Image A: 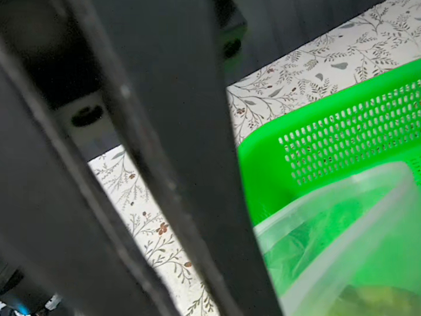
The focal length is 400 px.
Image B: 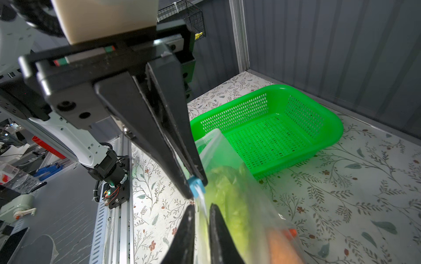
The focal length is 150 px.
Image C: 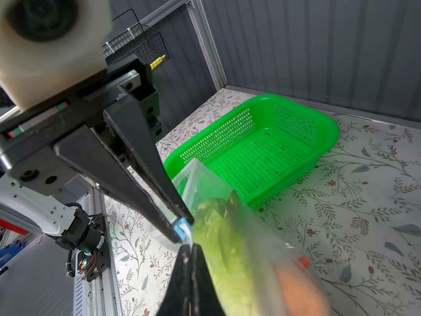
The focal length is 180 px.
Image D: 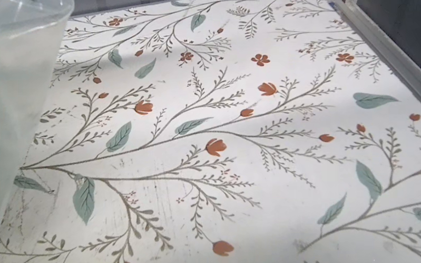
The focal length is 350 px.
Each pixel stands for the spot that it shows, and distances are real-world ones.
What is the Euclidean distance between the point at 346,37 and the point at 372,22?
~0.127 meters.
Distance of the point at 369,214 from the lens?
~0.225 meters.
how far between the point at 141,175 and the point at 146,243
~0.049 meters.
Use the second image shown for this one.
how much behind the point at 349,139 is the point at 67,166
~0.351 meters.
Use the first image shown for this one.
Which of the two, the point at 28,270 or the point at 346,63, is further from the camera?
The point at 346,63.
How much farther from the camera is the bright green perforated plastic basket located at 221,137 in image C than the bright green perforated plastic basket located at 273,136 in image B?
0.072 meters.
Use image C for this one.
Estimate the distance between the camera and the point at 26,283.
~0.529 meters.
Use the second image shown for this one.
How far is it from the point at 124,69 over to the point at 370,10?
~0.547 meters.
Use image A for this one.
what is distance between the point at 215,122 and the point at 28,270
~0.029 meters.
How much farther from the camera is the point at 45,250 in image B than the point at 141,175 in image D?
0.213 meters.
